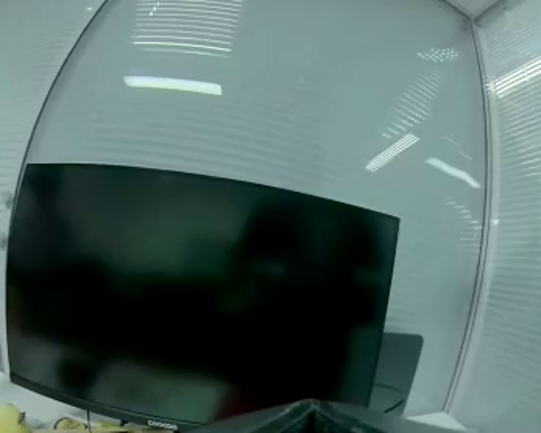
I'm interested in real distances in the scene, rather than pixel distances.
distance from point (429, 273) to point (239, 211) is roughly 51.1 cm
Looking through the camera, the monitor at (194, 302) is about 28.7 cm away.
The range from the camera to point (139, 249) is 30.0 cm.
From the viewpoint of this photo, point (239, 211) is 31.8 cm away.
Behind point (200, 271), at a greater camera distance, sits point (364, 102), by 28.0 cm.
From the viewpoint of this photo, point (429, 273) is 51.6 cm away.
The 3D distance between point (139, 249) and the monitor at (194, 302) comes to 10.2 cm.
